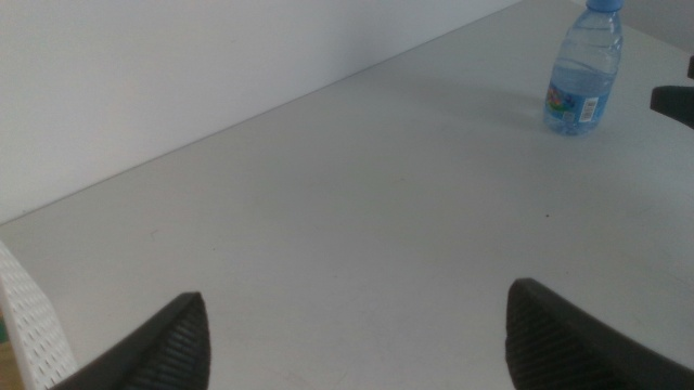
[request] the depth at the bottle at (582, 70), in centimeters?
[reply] 51.1 centimeters
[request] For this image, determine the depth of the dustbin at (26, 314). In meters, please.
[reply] 0.369 meters
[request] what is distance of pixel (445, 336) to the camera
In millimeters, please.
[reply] 420 millimeters
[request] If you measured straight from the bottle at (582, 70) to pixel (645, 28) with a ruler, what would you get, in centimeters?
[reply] 52.4 centimeters
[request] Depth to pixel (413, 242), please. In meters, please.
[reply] 0.492 meters
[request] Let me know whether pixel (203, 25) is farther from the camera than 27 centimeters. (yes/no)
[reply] yes
